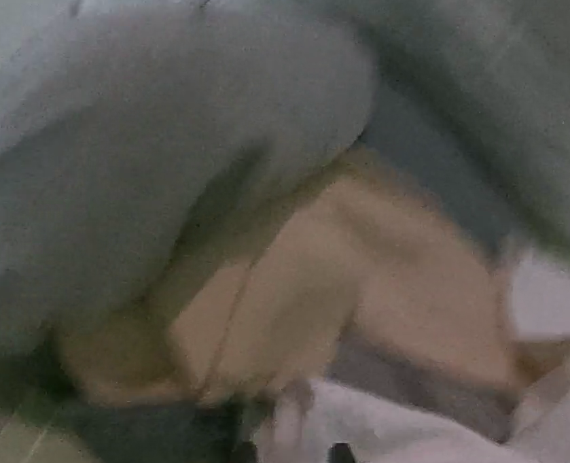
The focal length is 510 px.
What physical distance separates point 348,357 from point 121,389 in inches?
4.88

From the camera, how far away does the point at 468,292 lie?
0.324m

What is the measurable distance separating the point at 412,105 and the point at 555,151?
0.454 ft

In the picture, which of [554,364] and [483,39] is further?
[483,39]

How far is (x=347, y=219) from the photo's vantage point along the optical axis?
0.269 m

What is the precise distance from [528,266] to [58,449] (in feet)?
1.144

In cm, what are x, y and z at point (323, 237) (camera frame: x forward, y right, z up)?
(26.0, 2.0, -0.3)

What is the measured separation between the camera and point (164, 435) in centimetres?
23.1

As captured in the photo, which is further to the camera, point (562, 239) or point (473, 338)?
point (562, 239)

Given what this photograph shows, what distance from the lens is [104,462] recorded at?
0.731ft

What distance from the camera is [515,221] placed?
411 mm

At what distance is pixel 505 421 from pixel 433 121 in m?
0.290

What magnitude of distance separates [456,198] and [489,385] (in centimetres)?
18.2

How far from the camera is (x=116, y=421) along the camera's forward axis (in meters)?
0.235

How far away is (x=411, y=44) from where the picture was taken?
0.422 metres

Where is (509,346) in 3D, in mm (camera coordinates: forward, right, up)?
(302, 145, -70)

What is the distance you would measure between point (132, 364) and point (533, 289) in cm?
28.7

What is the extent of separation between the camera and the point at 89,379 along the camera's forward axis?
220mm

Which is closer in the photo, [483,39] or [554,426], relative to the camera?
[554,426]

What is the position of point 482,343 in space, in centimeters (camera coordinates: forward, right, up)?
(29.9, 12.4, -6.8)

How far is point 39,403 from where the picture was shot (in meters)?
0.242
